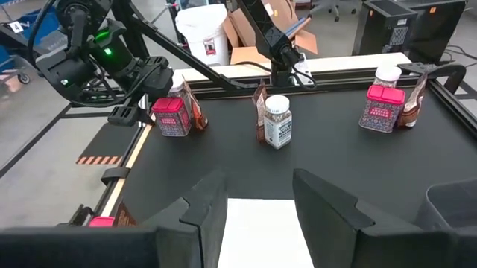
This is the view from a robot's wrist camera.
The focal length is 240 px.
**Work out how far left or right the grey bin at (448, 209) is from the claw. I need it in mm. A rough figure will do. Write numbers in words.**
Right two hundred ninety-four millimetres

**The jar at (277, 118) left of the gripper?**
No

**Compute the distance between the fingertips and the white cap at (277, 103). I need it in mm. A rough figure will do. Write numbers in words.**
Three hundred sixty-two millimetres

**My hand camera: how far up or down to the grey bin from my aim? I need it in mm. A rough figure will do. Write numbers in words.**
Down one hundred sixty-nine millimetres

